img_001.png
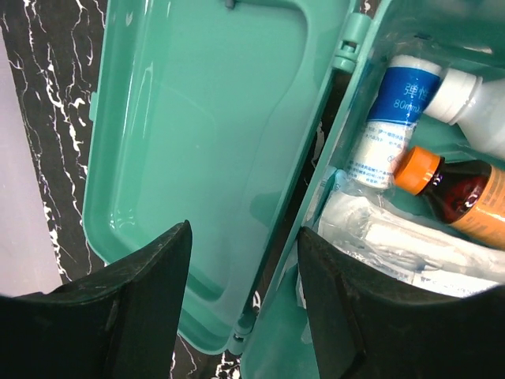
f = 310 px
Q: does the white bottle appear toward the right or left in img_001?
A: Right.
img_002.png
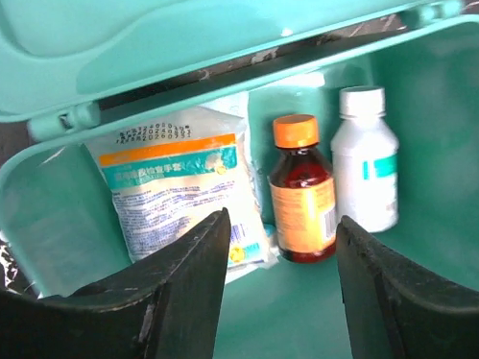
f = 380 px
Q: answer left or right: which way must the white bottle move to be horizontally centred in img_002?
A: Left.
